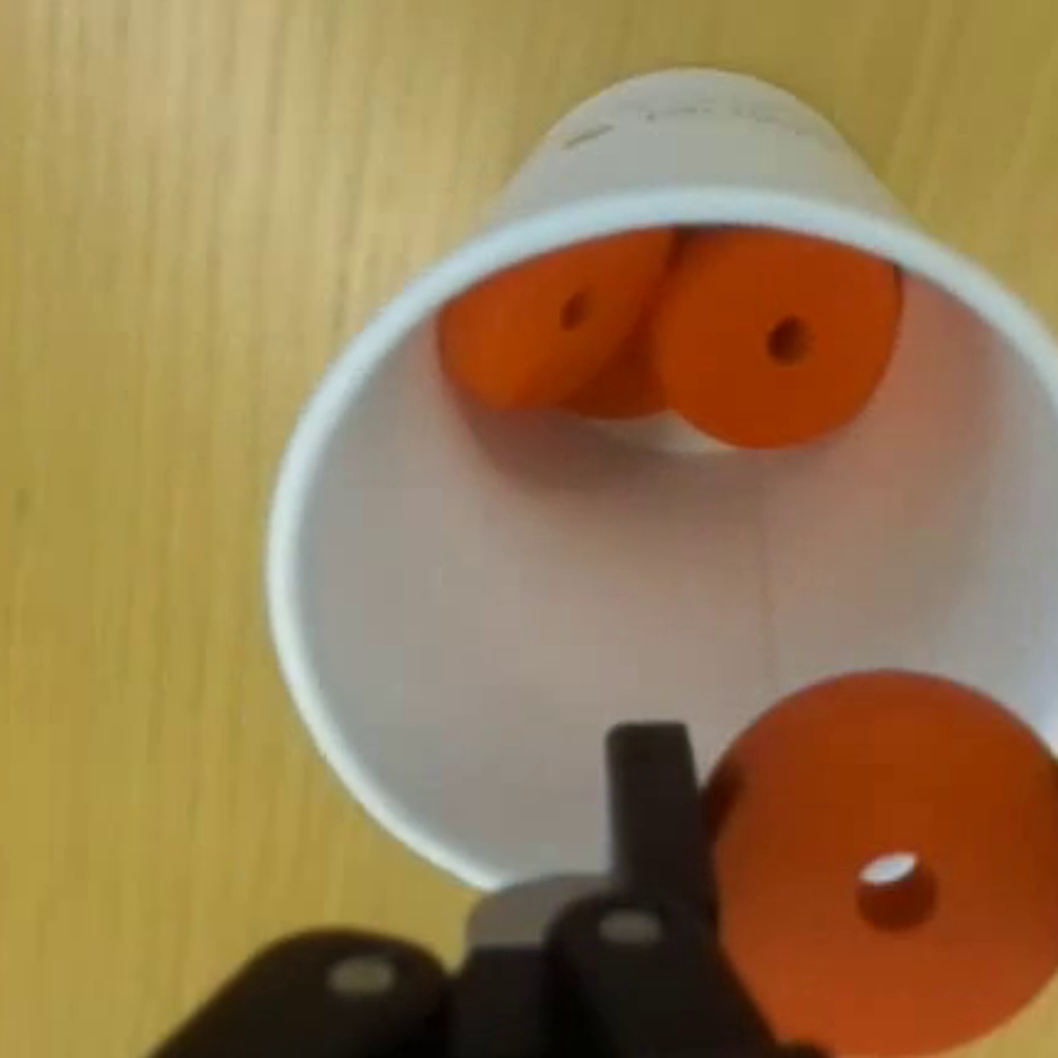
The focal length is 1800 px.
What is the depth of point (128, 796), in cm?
34.3
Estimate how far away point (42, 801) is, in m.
0.345
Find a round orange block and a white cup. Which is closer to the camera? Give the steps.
Round orange block: pixel (892, 791), depth ≈ 15.8 cm
White cup: pixel (543, 583), depth ≈ 24.3 cm
Depths: 15.8 < 24.3
Answer: round orange block
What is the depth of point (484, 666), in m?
0.222
